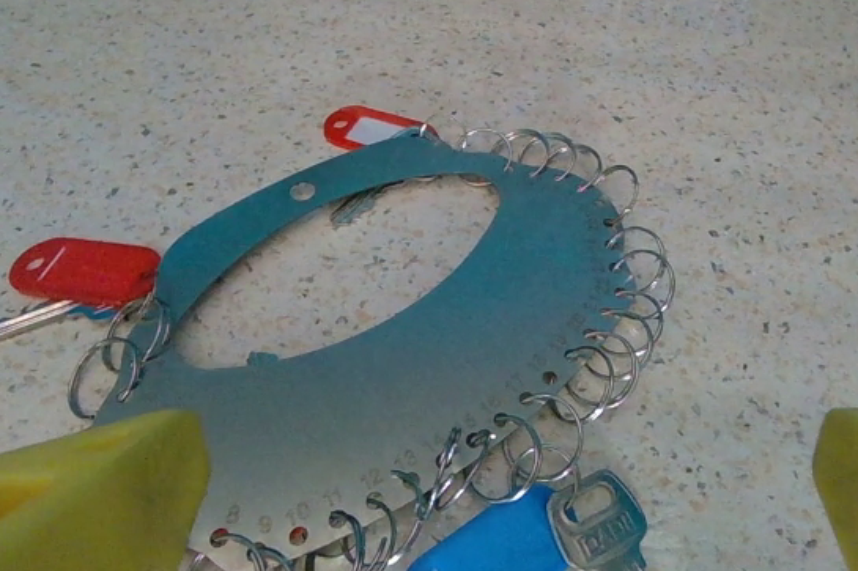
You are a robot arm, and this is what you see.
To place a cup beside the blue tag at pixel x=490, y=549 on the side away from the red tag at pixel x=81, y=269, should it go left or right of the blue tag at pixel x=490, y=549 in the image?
right
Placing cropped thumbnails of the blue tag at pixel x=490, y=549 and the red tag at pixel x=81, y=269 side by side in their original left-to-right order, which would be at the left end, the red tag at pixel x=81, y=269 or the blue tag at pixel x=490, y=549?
the red tag
